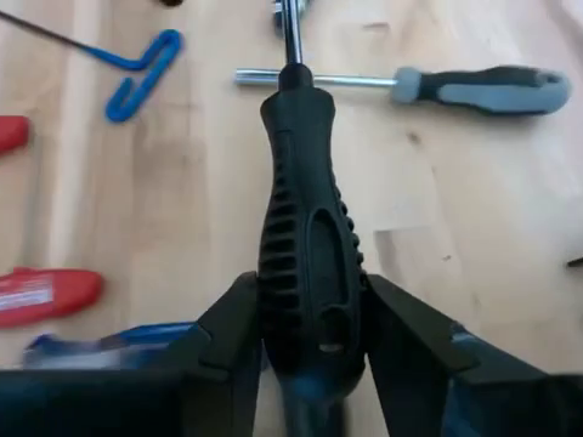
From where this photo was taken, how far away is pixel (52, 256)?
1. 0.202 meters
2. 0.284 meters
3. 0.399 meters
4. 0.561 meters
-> 1
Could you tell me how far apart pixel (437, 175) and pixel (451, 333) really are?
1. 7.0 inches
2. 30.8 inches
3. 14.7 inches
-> 1
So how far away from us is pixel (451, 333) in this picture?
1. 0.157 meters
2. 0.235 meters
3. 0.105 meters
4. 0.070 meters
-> 4
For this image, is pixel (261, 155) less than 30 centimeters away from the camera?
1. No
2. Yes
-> 2
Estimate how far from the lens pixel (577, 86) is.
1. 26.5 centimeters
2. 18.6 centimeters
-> 1
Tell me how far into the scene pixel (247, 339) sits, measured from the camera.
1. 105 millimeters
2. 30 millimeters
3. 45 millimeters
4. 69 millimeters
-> 4
